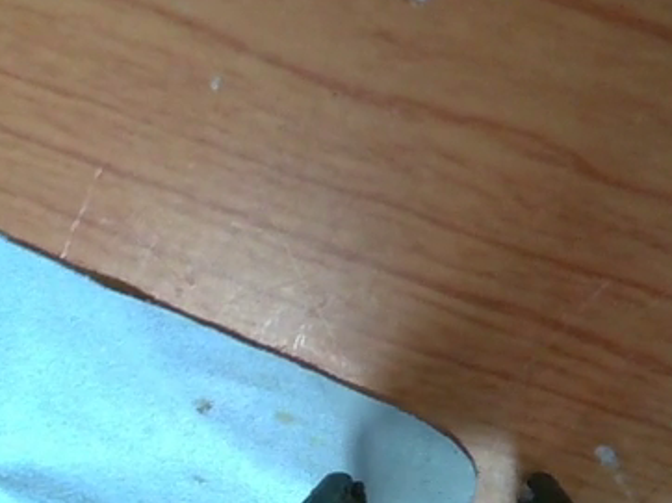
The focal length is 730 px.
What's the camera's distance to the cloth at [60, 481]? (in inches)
4.5 in

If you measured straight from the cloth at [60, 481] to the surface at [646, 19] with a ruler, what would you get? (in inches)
4.0 in

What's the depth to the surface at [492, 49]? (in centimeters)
7.4 cm

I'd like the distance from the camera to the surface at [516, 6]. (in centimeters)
7.2 cm

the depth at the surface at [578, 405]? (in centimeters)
8.6 cm

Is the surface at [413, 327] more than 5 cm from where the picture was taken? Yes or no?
yes

